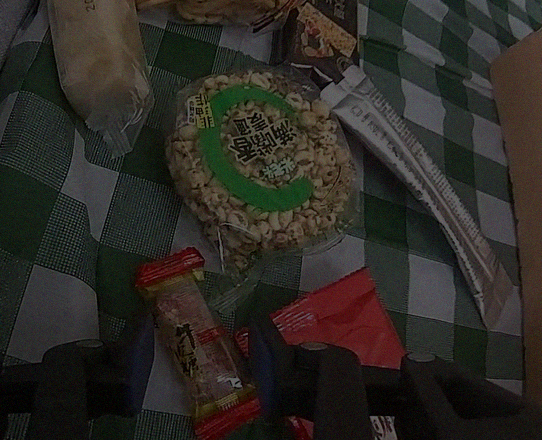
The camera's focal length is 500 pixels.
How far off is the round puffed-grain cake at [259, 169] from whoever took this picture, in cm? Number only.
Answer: 19.5
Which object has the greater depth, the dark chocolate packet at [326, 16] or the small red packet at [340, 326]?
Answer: dark chocolate packet
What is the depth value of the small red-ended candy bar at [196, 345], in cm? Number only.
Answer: 17.0
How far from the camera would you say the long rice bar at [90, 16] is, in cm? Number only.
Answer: 16.7
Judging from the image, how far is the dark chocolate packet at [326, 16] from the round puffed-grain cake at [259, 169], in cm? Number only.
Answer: 12.1
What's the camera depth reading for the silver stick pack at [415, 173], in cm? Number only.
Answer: 24.6
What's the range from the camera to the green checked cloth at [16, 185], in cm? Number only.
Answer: 14.9
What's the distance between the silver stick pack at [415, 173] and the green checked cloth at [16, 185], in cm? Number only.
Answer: 18.6
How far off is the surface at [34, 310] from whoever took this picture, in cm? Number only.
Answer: 14.5
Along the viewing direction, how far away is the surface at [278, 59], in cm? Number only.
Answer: 24.3
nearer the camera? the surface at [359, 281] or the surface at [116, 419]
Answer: surface at [116, 419]
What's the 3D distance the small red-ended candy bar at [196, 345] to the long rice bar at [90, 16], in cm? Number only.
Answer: 12.9
